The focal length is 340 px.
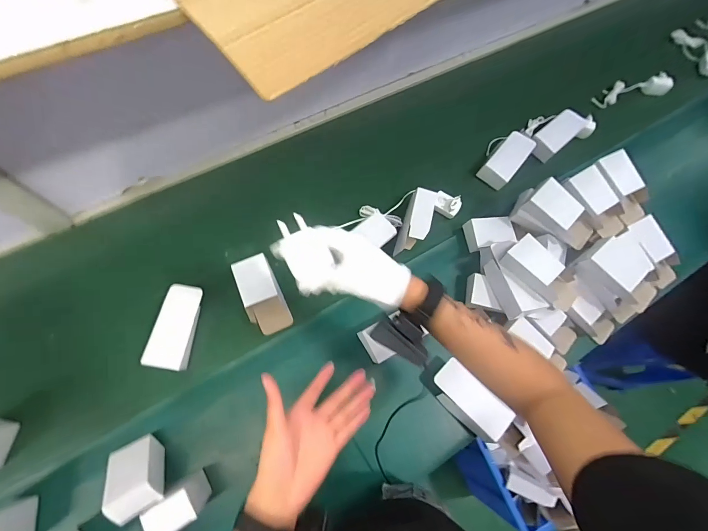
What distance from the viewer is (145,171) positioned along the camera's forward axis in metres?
0.717

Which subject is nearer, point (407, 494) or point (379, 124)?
point (407, 494)

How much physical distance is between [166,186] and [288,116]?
315mm

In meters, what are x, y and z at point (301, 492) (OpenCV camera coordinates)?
(-0.052, 0.225, 0.339)

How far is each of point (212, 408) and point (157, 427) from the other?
3.64 inches

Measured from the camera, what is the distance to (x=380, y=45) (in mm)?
849

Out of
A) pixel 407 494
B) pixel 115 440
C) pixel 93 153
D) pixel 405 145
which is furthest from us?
pixel 405 145

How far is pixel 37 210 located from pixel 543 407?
34.07 inches

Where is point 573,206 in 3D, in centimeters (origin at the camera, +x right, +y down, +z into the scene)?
(41.8, -11.3, 65.3)

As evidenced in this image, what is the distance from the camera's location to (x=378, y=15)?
330mm

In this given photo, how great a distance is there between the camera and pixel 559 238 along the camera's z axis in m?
0.683

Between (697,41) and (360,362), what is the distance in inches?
56.70

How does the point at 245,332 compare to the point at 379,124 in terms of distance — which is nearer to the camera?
the point at 245,332

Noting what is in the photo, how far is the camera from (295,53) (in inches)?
12.14

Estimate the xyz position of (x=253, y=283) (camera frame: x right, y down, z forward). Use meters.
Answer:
(-0.188, 0.034, 0.643)

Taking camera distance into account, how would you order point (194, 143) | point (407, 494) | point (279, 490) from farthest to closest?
point (194, 143) > point (407, 494) > point (279, 490)

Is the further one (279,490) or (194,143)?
(194,143)

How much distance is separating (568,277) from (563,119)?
456 millimetres

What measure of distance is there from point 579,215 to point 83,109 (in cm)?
91.7

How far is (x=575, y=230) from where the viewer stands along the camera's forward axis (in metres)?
0.673

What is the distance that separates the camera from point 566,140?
0.833m

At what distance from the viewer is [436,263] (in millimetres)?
740

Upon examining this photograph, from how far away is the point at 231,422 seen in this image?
2.039ft
